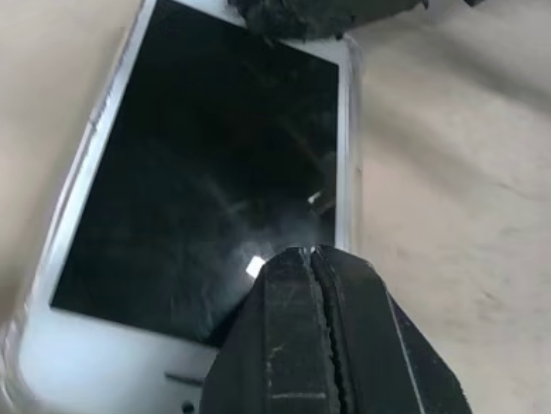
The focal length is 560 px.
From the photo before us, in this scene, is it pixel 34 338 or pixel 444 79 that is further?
pixel 444 79

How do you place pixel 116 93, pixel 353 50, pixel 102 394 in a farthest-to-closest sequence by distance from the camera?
pixel 353 50 > pixel 116 93 > pixel 102 394

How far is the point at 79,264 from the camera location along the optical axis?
0.313 feet

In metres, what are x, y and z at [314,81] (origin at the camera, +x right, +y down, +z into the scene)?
(0.009, -0.030, 0.137)

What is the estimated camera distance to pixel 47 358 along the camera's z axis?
8.7 cm

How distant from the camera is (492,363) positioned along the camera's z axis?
0.12m

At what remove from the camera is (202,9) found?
0.14 meters

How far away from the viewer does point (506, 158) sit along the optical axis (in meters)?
0.16

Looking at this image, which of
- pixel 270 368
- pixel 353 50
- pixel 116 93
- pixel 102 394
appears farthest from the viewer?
pixel 353 50

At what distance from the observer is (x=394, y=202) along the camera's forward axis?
137mm

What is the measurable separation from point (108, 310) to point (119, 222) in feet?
0.06

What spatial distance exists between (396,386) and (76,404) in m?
0.05

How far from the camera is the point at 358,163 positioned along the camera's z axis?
131 millimetres

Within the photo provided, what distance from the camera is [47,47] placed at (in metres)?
0.13

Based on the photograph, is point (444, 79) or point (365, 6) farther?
point (444, 79)

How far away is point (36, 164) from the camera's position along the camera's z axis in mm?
110

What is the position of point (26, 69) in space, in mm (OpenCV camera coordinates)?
(-56, -30, 124)

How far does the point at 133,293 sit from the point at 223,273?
0.053ft

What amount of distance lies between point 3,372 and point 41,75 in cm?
6.7

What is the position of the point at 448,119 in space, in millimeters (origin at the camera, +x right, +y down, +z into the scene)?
(48, -24, 159)

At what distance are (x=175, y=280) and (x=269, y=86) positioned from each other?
0.176 feet

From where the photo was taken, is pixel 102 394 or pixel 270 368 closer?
pixel 270 368
